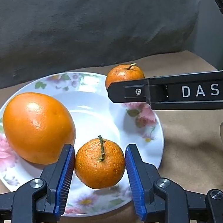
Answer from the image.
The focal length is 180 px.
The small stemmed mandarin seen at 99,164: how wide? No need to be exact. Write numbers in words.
thirty-five millimetres
